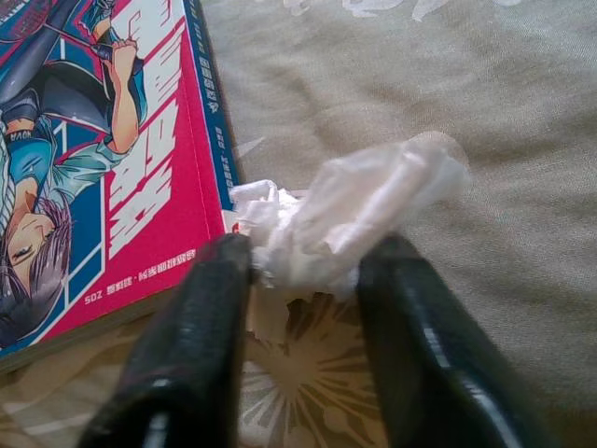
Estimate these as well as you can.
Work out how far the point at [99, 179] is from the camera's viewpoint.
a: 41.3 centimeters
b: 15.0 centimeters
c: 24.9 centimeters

b: 15.0 centimeters

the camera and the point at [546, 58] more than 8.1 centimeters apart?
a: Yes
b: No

a: Yes

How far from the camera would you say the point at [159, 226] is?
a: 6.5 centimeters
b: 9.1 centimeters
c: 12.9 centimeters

c: 12.9 centimeters

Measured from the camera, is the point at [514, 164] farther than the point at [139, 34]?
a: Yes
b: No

b: No

